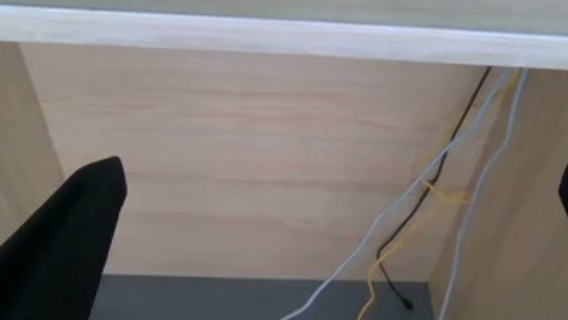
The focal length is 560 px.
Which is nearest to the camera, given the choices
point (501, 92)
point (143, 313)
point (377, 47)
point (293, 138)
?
point (377, 47)

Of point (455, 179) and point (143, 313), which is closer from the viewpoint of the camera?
point (455, 179)

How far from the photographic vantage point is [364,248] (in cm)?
115.5

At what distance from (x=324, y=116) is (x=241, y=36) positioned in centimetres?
64.5

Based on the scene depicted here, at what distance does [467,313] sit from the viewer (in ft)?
3.273

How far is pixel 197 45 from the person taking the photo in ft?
0.933

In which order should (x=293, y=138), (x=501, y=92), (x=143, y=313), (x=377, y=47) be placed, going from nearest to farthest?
(x=377, y=47)
(x=501, y=92)
(x=293, y=138)
(x=143, y=313)

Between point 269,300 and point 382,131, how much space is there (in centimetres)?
46.4

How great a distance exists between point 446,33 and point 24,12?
20.0cm

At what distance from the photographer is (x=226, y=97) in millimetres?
899

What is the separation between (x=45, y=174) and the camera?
36.93 inches

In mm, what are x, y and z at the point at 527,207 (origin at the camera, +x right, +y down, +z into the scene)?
(344, 68, 787)

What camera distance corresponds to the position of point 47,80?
882 mm

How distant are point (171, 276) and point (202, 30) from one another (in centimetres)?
102.8

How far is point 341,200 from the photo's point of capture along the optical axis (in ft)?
3.483

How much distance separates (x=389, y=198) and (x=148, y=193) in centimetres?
44.9

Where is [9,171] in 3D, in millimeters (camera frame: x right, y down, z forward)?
(-392, 18, 817)

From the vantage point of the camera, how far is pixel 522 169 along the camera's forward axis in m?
0.811

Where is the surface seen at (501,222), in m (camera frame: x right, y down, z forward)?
(0.339, 0.100, 0.868)

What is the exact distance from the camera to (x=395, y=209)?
1067 mm

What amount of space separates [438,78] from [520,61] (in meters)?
0.590

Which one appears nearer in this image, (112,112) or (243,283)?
(112,112)

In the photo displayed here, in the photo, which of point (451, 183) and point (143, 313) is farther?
point (143, 313)
